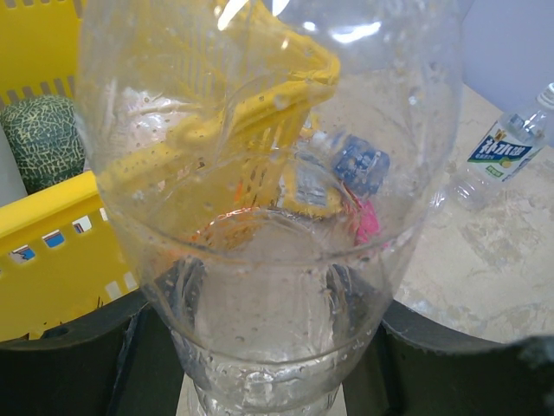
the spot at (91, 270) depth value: 9.0 inches
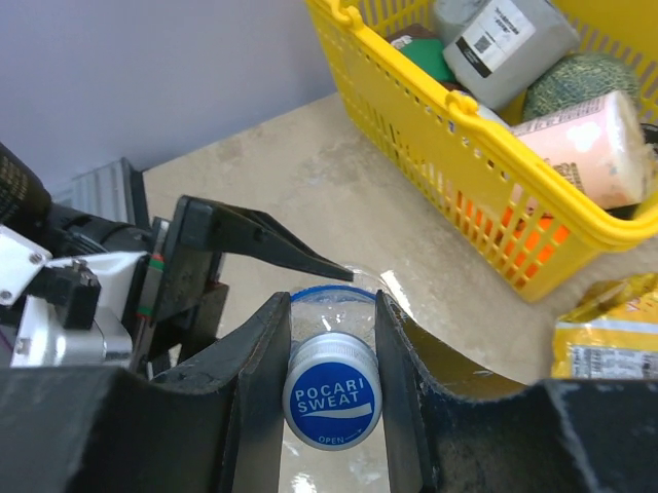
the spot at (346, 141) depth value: 24.2 inches
